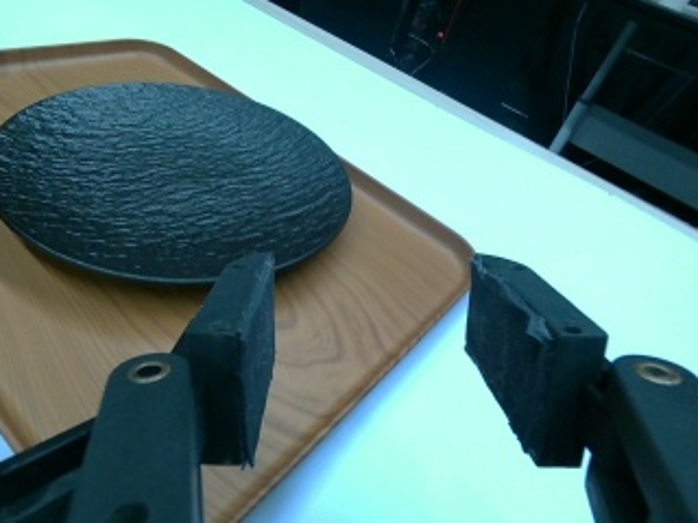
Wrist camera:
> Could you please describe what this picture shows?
A robot gripper's two dark fingers are open above a pale tabletop, near a wood-grain tray with a round, textured black plate on it.
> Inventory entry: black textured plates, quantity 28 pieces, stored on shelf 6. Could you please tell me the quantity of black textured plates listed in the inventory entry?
The entry lists 28 pieces.
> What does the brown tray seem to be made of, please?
Wood, or a wood-look material
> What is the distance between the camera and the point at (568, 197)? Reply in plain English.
The point at (568, 197) lies at roughly 44.3 cm from the camera.
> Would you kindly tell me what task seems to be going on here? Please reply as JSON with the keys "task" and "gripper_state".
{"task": "possibly approaching or releasing the black plate on the tray", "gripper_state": "open"}
